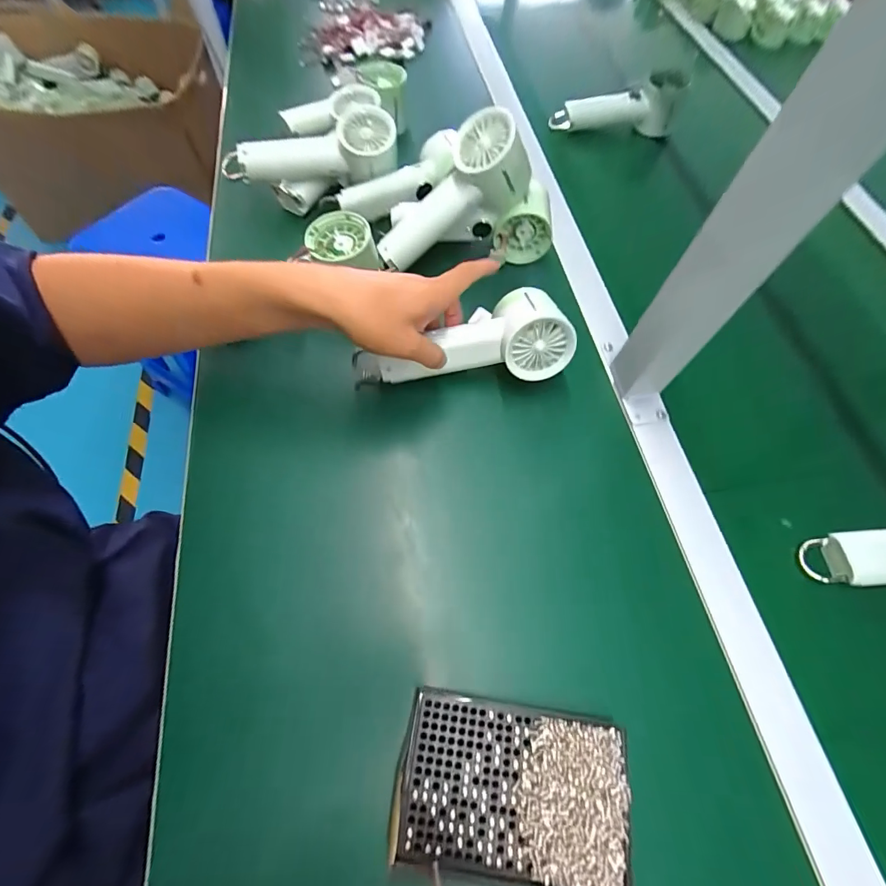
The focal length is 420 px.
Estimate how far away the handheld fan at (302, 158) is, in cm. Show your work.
Opposite edges: (229, 180), (395, 125)
Physical size: about 20.7 cm
Size in the image = sqrt((395 - 229)^2 + (180 - 125)^2) = 175 px
Distance from the camera = focal length * physical size / size in the image = 420 * 20.7 / 175 = 49.7 cm
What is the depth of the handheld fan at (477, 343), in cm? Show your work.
Opposite edges: (353, 355), (575, 351)
Physical size: about 20.8 cm
Size in the image = sqrt((575 - 353)^2 + (355 - 351)^2) = 222 px
Distance from the camera = focal length * physical size / size in the image = 420 * 20.8 / 222 = 39.4 cm
